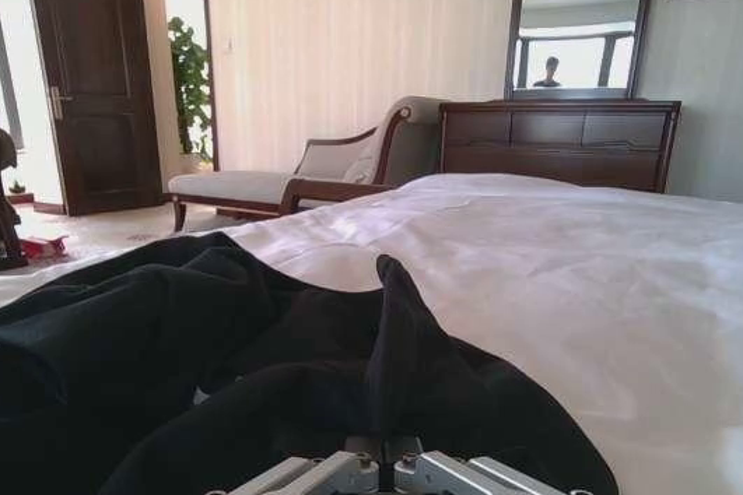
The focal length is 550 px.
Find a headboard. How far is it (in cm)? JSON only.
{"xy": [592, 141], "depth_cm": 268.6}
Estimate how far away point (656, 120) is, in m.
2.530
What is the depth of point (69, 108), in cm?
420.5
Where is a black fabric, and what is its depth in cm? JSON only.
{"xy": [95, 368], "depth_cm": 22.6}
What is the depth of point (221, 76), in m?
4.275
